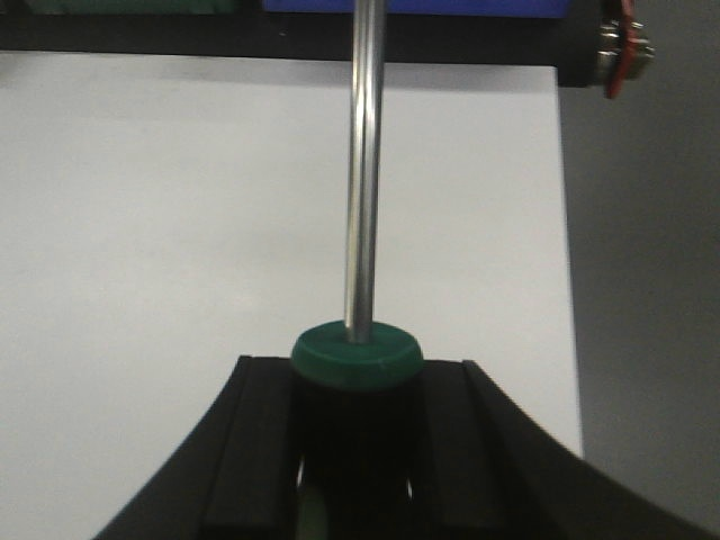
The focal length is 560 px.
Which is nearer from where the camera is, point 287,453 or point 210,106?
point 287,453

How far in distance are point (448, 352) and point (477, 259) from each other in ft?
0.398

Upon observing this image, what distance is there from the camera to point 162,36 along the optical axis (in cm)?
87.7

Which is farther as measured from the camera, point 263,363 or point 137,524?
point 263,363

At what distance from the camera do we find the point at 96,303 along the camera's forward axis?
59.8cm

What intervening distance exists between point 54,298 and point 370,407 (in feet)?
1.986

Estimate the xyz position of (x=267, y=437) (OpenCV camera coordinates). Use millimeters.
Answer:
(-14, 28, 85)

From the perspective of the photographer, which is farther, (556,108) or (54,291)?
(556,108)

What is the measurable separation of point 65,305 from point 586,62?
727 mm

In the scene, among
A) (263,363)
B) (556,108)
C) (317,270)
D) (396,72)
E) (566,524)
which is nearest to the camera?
(566,524)

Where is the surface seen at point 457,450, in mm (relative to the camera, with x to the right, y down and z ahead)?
(15, 30, 84)

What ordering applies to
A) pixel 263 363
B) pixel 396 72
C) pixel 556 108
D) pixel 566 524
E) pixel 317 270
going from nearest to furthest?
pixel 566 524 < pixel 263 363 < pixel 317 270 < pixel 556 108 < pixel 396 72

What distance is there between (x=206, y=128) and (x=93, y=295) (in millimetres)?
283

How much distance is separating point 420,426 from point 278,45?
0.840 metres

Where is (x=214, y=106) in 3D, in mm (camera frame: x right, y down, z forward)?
(-206, -205, 801)

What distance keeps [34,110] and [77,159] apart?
0.143m

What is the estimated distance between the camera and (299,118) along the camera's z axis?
0.775 meters

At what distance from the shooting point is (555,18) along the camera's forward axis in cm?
79.9

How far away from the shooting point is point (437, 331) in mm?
553

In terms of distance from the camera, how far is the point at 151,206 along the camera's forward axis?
0.685 metres

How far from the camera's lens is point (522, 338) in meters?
0.543

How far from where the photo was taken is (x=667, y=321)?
1268 mm

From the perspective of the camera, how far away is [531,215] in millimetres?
644
